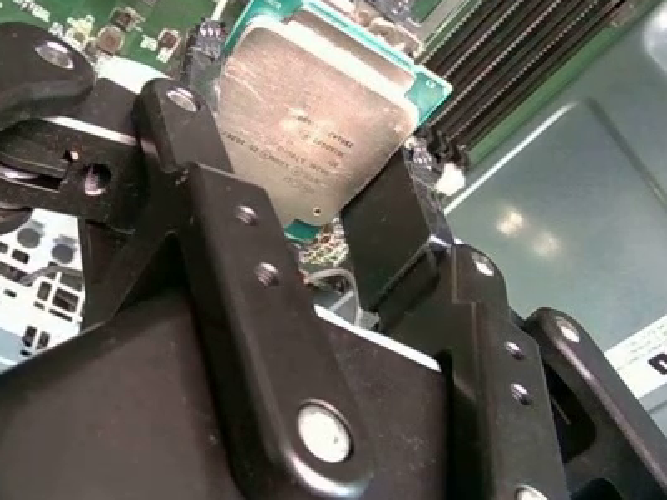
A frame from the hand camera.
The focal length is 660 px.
Point (x=258, y=349) lies at roughly 72mm from the camera.
Point (x=659, y=60) lies at roughly 221mm from the camera.
Point (x=484, y=482) lies at roughly 80mm from the camera.
